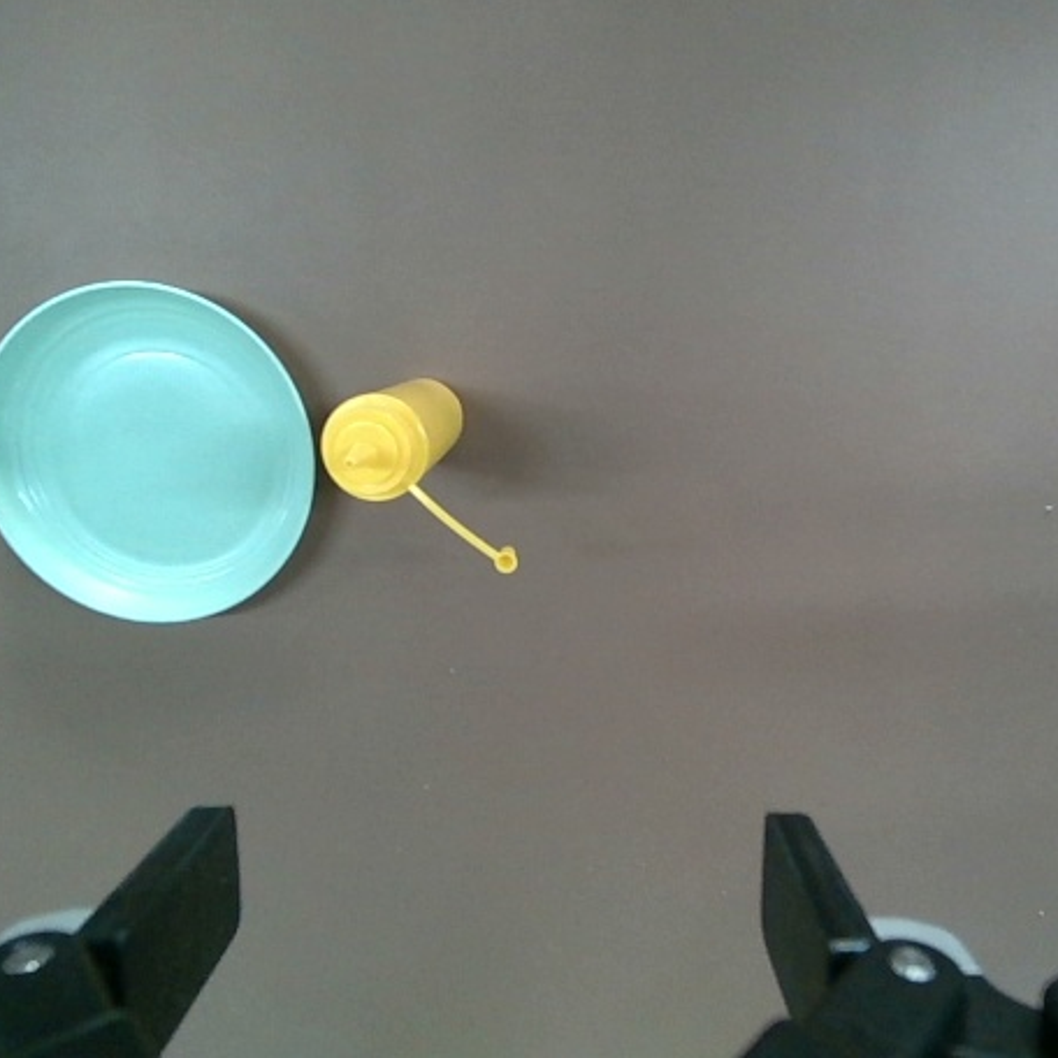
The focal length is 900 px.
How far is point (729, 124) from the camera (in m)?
0.497
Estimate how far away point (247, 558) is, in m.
0.538
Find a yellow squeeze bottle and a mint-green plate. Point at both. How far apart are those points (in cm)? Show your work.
Yellow squeeze bottle: at (388, 437), depth: about 38.5 cm
Mint-green plate: at (140, 430), depth: about 53.1 cm
Gap across the image: about 17.8 cm
Depth gap = 53.1 - 38.5 = 14.6 cm
Total distance = sqrt(gap across the image^2 + depth gap^2) = sqrt(17.8^2 + 14.6^2) = 23.0 cm
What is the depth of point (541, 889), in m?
0.599
